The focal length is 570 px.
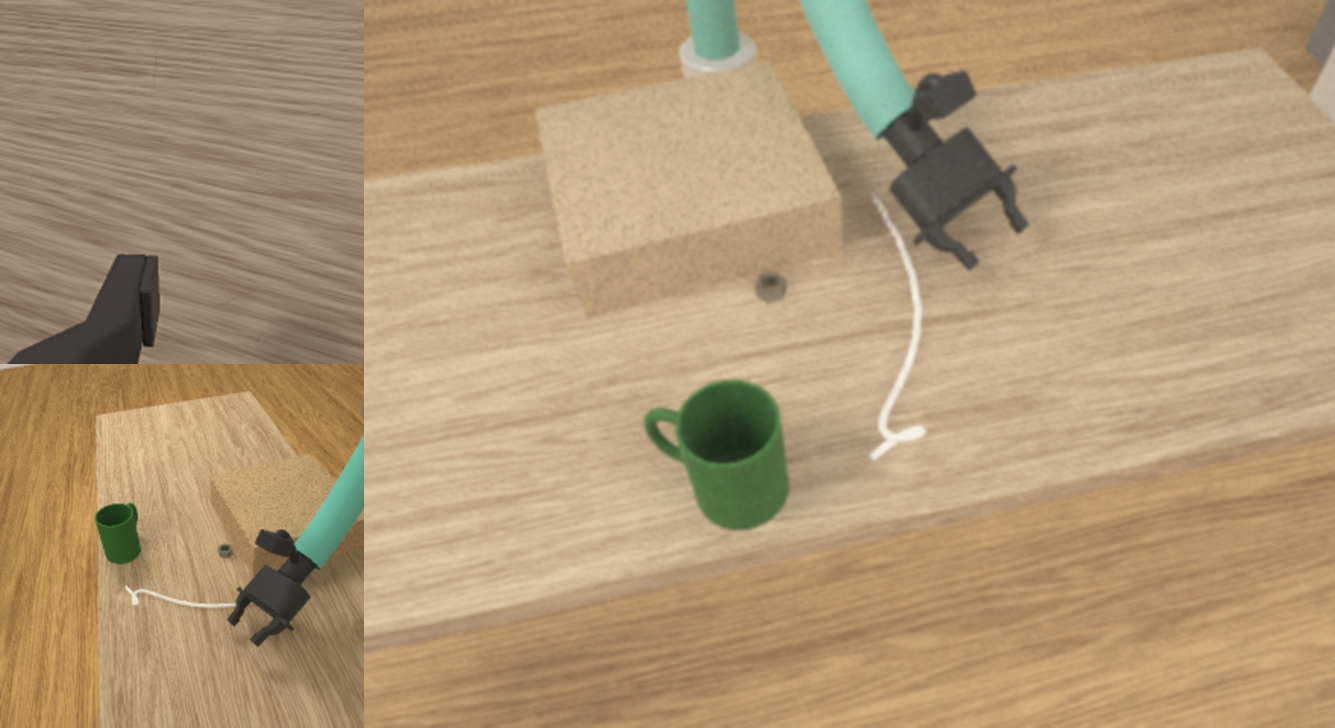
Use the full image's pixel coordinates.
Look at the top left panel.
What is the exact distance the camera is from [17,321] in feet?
0.600

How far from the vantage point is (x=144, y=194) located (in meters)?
0.201

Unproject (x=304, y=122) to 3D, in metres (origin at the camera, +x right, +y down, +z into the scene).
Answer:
(0.043, -0.021, 0.201)

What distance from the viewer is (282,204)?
182mm

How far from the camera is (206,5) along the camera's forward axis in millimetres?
260

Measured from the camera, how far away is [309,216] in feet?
0.577

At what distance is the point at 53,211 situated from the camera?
0.208 m

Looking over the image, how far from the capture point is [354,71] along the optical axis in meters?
0.209

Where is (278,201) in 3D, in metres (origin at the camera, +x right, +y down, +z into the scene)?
(0.031, 0.006, 0.183)

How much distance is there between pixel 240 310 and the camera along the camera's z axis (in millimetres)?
163

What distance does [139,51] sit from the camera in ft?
0.828
